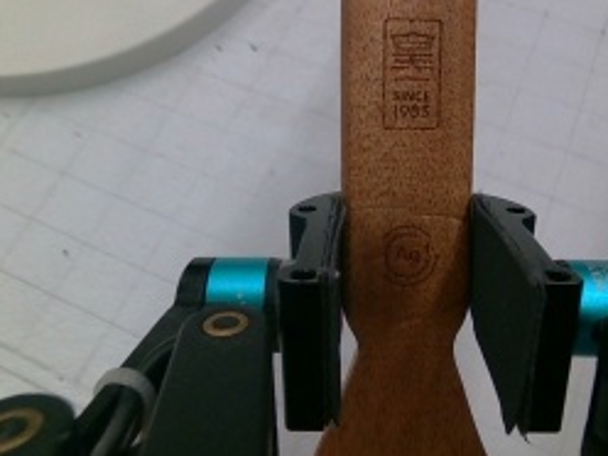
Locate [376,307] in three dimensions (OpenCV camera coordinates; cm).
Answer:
(1.2, 1.3, 8.4)

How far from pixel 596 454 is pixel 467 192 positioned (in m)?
0.042

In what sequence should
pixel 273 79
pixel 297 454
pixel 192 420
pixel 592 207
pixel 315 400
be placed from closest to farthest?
pixel 192 420 < pixel 315 400 < pixel 297 454 < pixel 592 207 < pixel 273 79

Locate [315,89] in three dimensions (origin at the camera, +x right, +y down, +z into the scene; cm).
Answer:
(0.5, -5.3, 20.4)

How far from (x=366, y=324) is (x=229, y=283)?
0.074 feet

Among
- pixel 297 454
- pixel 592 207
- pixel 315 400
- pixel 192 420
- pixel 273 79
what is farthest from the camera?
pixel 273 79

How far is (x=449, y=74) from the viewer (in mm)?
81

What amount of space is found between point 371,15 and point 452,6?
1.3 cm

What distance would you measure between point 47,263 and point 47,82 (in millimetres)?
72

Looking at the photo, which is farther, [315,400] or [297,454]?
[297,454]

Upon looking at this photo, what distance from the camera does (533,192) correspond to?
0.178 meters

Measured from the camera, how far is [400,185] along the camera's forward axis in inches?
3.25

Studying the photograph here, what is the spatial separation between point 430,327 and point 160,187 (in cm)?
13.6

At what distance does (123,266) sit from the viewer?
185 mm

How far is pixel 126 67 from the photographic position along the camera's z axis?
0.695 feet

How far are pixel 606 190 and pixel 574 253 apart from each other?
0.028m

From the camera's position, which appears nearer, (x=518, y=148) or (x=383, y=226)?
(x=383, y=226)

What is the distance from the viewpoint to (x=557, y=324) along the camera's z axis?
6.7 centimetres

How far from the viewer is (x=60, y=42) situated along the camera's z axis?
210 millimetres

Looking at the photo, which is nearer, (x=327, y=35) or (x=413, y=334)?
(x=413, y=334)

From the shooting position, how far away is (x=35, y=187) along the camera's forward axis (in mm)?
201

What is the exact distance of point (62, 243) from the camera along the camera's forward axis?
19.1 centimetres

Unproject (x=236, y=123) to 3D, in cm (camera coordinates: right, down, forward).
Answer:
(-2.5, -3.9, 20.2)
